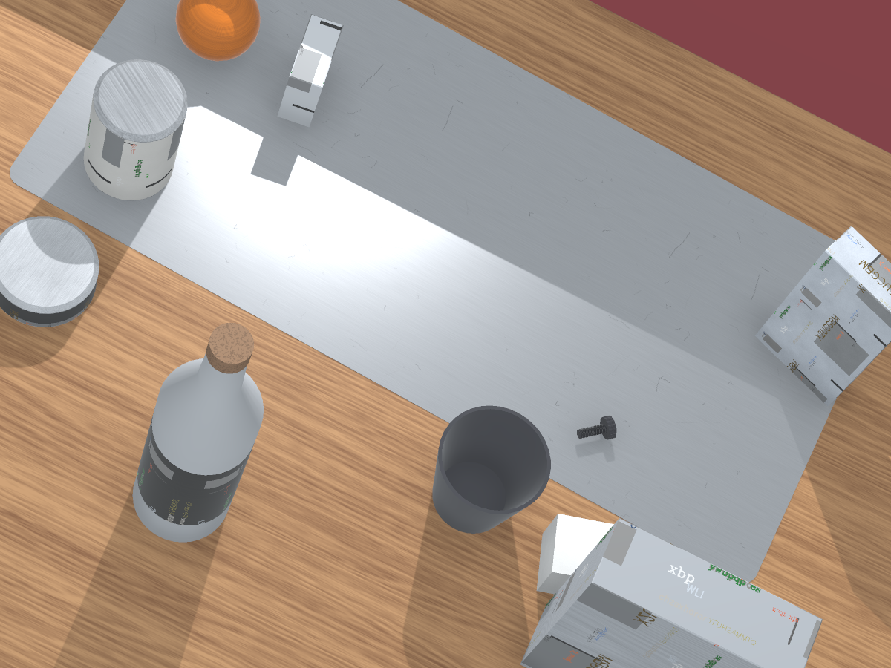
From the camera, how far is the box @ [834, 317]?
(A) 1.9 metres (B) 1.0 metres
A
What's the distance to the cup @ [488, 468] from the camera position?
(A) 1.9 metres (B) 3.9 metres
A
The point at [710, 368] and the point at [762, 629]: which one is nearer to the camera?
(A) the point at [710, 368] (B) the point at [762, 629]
B
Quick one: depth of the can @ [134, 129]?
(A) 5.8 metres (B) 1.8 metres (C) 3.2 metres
B
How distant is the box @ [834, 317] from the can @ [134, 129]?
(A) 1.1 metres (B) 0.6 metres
B
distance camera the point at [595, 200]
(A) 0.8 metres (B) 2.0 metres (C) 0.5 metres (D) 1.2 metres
B
